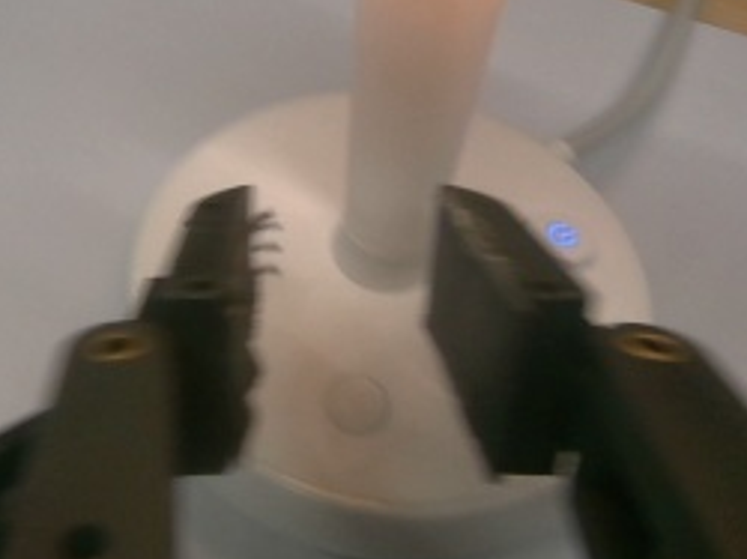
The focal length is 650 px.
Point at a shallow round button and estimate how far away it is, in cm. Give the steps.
Location: (357, 402)
Endpoints: (324, 405), (389, 405)
Span in the image = 389 - 324 = 65 px
True span ≈ 1.2 cm
Distance = focal length × true span / span in the image = 650 × 1.2 / 65 = 12.0 cm
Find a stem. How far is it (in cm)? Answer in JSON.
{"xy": [425, 43], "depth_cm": 9.7}
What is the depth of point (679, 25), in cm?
25.1
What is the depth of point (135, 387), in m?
0.06
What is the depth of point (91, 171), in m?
0.20
